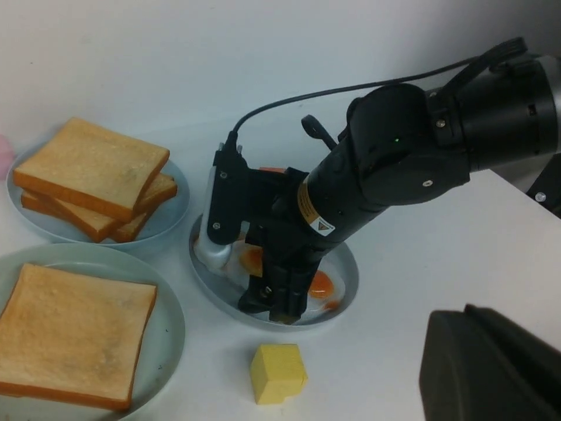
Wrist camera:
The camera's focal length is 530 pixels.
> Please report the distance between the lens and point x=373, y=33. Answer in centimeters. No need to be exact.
Approximately 87 cm
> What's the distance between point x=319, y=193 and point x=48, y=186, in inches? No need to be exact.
Approximately 11 in
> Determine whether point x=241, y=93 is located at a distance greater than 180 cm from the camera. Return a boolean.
False
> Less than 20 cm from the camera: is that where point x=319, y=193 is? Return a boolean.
False
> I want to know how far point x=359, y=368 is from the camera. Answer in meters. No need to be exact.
Approximately 0.52 m
